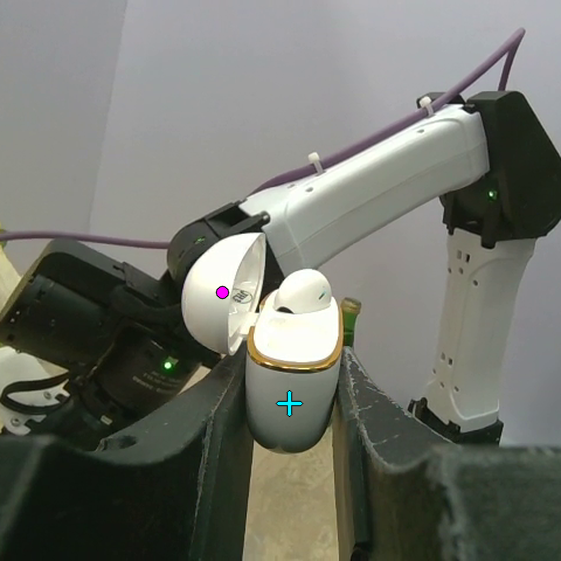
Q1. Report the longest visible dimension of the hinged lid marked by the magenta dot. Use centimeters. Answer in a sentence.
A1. Measured along its longest side, the hinged lid marked by the magenta dot is about 3.2 centimetres.

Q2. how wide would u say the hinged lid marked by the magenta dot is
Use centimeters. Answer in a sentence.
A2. The breadth of the hinged lid marked by the magenta dot is about 2.1 centimetres.

